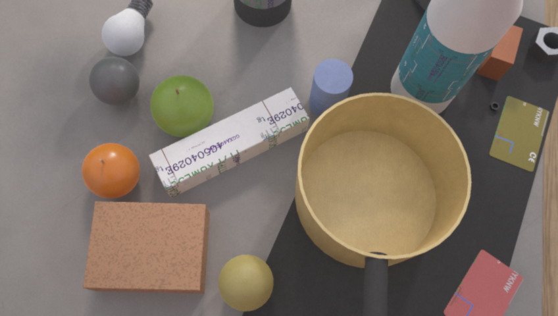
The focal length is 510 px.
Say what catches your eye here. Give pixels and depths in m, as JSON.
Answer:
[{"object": "ball", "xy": [245, 282], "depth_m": 0.499}, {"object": "pot", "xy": [380, 185], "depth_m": 0.589}, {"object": "card", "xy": [485, 289], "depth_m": 0.557}, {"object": "cylinder", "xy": [329, 85], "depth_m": 0.558}]

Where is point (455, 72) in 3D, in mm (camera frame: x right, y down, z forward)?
(177, -87, 514)

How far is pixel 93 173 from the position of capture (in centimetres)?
53.6

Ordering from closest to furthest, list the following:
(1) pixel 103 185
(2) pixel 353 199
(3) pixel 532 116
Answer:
1. (1) pixel 103 185
2. (2) pixel 353 199
3. (3) pixel 532 116

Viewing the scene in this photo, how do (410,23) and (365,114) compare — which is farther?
(410,23)

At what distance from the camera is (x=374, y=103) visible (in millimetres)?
543

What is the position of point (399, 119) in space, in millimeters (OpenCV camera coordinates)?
(133, -43, 566)

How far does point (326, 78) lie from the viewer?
56.1 cm

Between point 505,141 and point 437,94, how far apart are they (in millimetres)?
121

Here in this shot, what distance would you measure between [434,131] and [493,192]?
0.399 feet

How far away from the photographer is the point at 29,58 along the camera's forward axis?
0.638 m

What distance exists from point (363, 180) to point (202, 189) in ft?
0.610

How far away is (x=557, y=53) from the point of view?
63.3cm

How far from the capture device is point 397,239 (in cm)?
56.9

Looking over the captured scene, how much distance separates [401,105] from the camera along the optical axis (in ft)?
1.764

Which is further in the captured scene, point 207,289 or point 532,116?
point 532,116

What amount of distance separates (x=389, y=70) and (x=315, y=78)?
130mm

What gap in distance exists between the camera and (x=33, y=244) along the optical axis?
0.564 meters
